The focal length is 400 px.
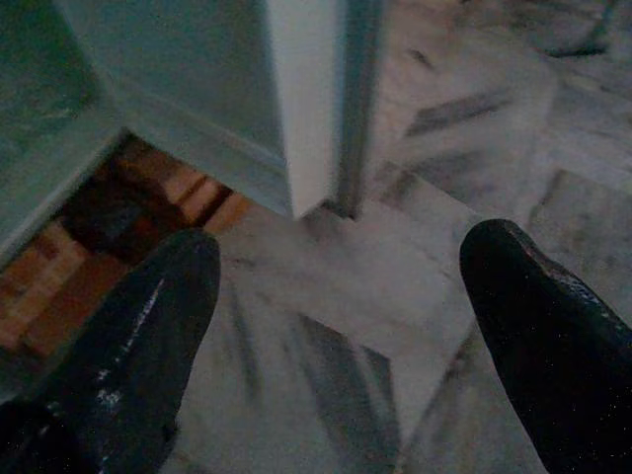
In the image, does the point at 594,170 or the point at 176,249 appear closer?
the point at 176,249

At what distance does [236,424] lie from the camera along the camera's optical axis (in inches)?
27.70

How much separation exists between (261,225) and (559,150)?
30.56 inches

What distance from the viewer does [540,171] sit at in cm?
98.3

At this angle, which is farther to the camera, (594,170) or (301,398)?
(594,170)

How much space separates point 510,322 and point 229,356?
2.435ft

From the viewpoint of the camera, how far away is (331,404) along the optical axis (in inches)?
28.45

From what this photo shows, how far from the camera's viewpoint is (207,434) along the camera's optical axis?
69.5cm

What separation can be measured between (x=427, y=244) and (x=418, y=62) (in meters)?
0.61

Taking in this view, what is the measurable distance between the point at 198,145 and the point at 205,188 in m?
0.27

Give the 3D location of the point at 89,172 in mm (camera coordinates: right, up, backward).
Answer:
(-349, 93, -615)

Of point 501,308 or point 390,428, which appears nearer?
point 501,308

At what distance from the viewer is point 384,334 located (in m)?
0.79

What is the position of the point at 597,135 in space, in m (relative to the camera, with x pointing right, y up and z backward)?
(0.737, 0.253, -1.046)

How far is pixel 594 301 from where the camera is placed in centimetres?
6.7

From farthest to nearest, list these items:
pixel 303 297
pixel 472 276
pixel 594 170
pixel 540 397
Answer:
pixel 594 170
pixel 303 297
pixel 472 276
pixel 540 397

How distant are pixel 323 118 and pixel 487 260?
0.38m

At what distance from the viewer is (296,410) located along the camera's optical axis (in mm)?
717

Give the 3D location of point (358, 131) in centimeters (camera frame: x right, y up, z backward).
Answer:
(5.0, 11.7, -46.6)

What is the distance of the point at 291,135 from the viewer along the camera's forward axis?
1.403ft

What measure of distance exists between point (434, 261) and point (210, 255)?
816 mm

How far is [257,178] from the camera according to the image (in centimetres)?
51.4

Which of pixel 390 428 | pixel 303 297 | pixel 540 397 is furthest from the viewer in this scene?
pixel 303 297
